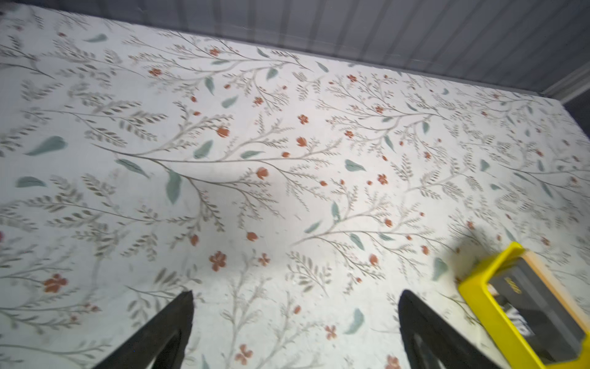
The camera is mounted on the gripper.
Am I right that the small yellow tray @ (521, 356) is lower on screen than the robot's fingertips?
yes

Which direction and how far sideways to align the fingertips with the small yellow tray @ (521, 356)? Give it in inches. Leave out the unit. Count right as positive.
+9.2

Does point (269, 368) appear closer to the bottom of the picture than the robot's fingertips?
yes

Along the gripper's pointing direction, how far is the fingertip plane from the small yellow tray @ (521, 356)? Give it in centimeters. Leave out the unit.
5.1

